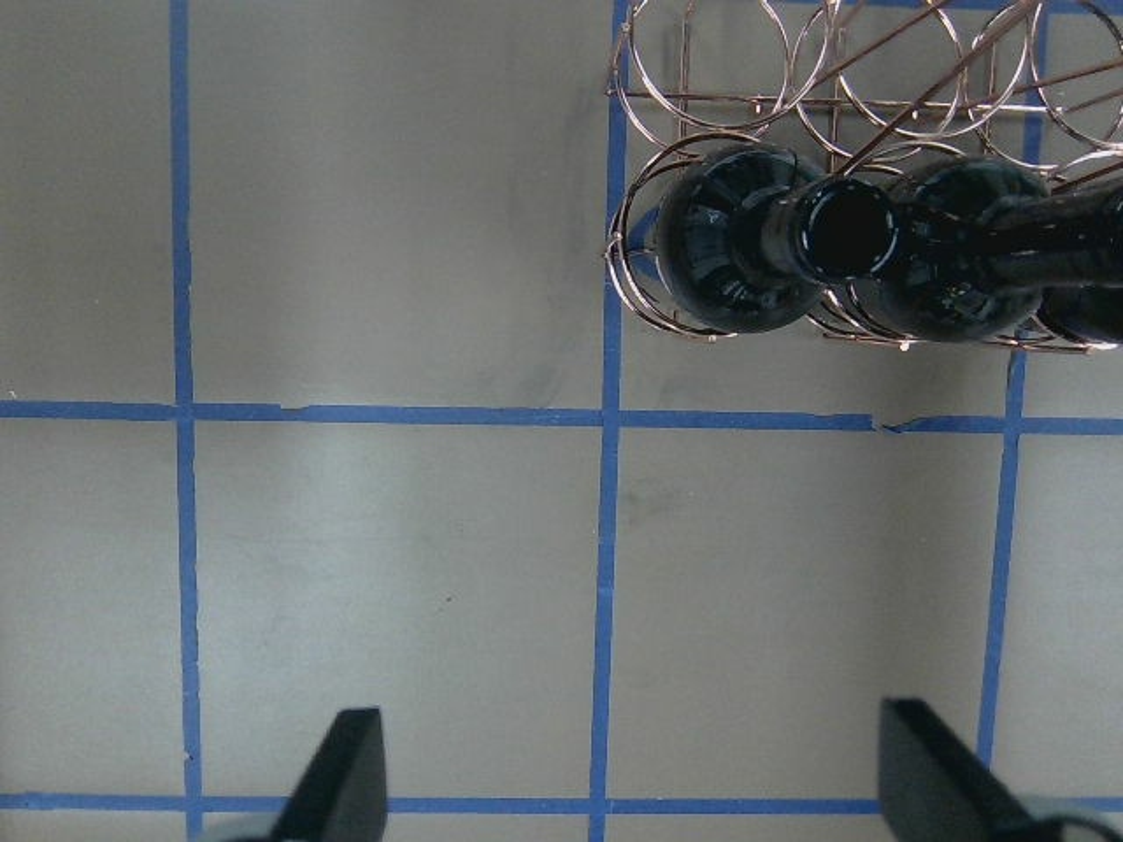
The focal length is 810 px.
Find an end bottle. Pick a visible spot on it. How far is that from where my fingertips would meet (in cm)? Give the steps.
Where the fingertips would meet: at (626, 720), depth ≈ 16.0 cm
End bottle: at (746, 237), depth ≈ 27.1 cm
Forward = object depth − fingertip depth = 27.1 − 16.0 = 11.1 cm
Right of the fingertips ≈ 4.8 cm
Down from the fingertips ≈ -12.0 cm
Straight-line distance = √(forward² + right² + down²) = √(11.1² + 4.8² + (-12.0)²) = 17.0 cm
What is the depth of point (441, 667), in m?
0.484
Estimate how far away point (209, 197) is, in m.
0.452
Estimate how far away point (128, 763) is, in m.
0.486
